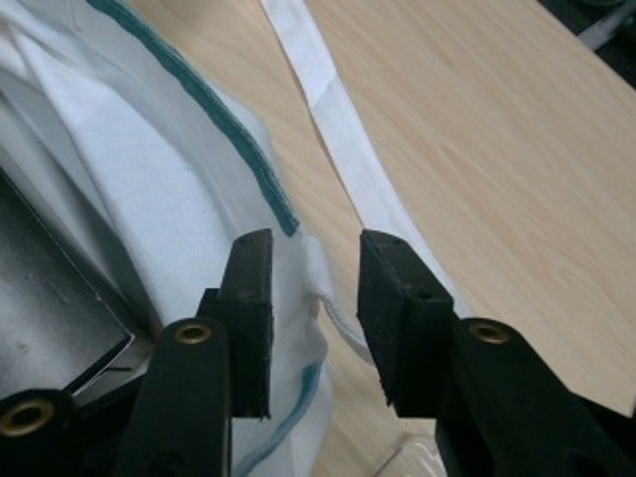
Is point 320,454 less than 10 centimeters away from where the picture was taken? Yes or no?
no
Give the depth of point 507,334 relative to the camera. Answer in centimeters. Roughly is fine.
Its depth is about 7 centimeters.
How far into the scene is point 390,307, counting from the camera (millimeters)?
The camera is 84 millimeters from point 390,307.
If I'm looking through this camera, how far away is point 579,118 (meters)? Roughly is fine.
0.31 meters.
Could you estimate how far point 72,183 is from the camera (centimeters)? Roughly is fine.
That's 20 centimeters.
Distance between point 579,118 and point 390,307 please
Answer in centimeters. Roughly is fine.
~30 centimeters
